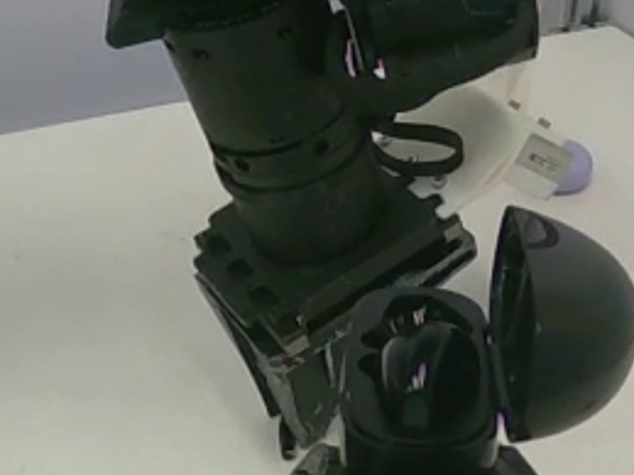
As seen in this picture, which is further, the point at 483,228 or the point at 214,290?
the point at 483,228

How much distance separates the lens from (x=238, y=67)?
0.31 metres

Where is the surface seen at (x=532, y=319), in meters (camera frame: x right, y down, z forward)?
(0.026, 0.010, 0.115)

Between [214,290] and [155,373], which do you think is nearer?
[214,290]

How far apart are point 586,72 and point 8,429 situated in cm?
52.5

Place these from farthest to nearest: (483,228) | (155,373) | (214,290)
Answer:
(483,228) > (155,373) > (214,290)

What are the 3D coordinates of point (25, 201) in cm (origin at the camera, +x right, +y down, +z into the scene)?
(-17.4, -1.9, 60.5)

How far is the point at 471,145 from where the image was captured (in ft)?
1.27

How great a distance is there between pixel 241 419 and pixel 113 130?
0.30 m

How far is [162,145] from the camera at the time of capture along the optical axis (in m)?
0.66

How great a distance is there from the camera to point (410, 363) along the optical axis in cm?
11.6

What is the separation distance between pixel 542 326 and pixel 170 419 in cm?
35.6

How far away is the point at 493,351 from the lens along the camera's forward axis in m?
0.12

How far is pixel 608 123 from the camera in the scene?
0.69m

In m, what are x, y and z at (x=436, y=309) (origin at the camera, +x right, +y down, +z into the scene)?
(0.016, 0.010, 0.125)

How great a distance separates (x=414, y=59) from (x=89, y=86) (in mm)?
517

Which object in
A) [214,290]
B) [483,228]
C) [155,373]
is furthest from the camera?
[483,228]

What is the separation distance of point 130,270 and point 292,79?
0.852 ft

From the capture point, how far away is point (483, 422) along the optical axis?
11.3cm

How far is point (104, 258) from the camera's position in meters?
0.56

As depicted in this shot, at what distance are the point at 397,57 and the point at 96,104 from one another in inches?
20.57

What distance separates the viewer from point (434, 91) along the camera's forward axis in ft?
1.05
